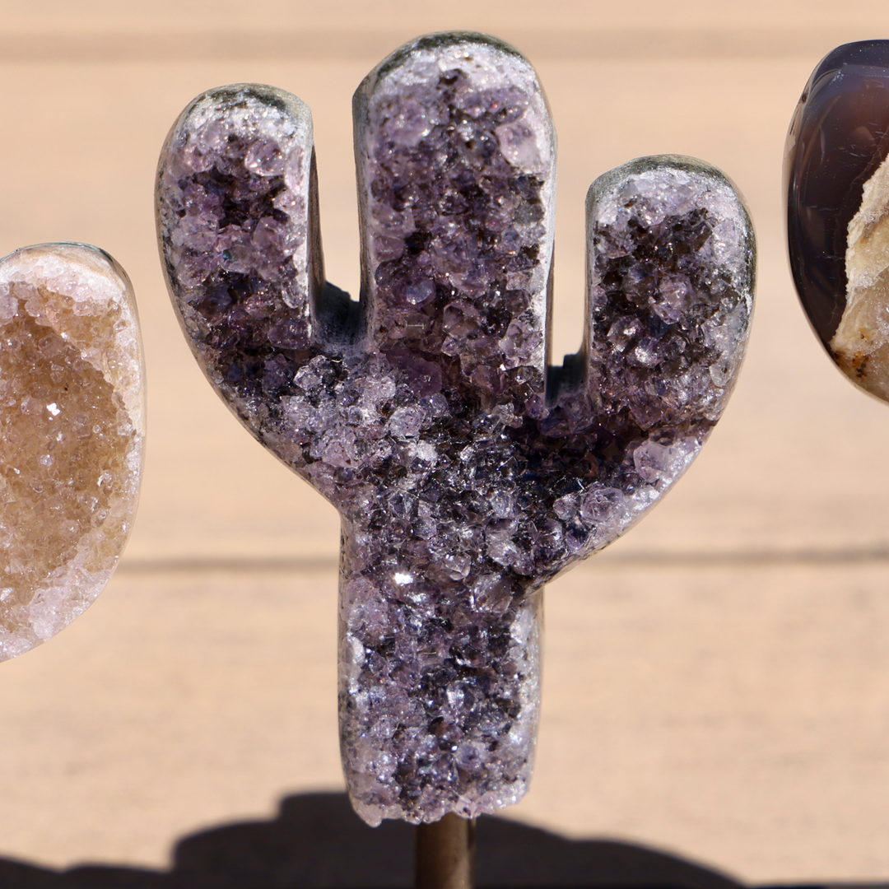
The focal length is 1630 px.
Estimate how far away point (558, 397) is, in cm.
22.0
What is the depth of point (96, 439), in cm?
21.4
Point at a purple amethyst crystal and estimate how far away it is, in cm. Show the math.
Location: (452, 380)
Opposite edges: (420, 39), (495, 807)
Size in the image = √((495 - 420)² + (807 - 39)²) = 772 px
True size ≈ 10.1 cm
Distance = focal length · true size / size in the image = 1630 · 10.1 / 772 = 21.3 cm
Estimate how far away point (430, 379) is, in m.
0.21
